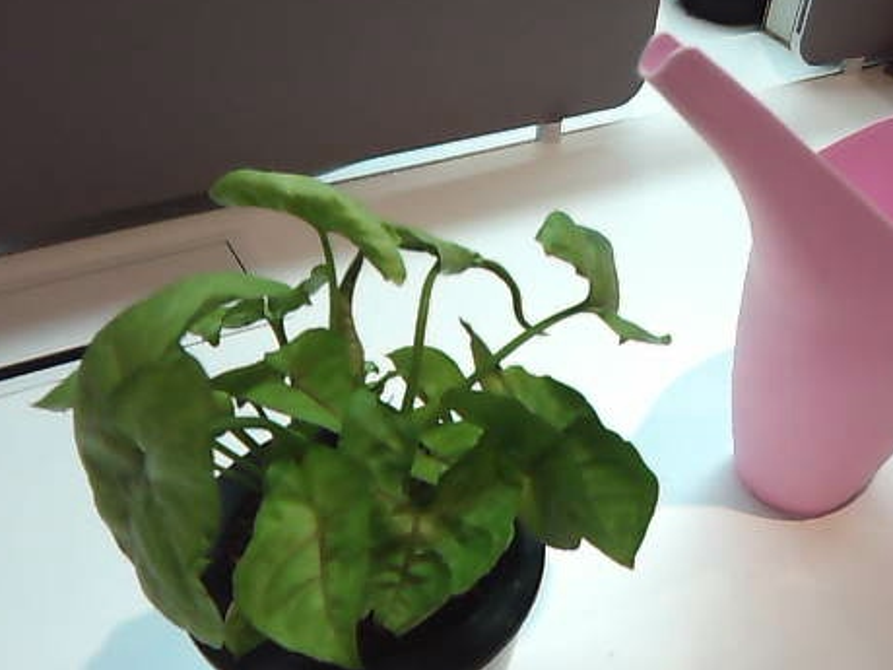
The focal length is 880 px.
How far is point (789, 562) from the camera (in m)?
0.500
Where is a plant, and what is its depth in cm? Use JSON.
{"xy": [391, 509], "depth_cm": 24.7}
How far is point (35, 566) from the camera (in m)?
0.459
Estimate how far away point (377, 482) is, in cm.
24.6
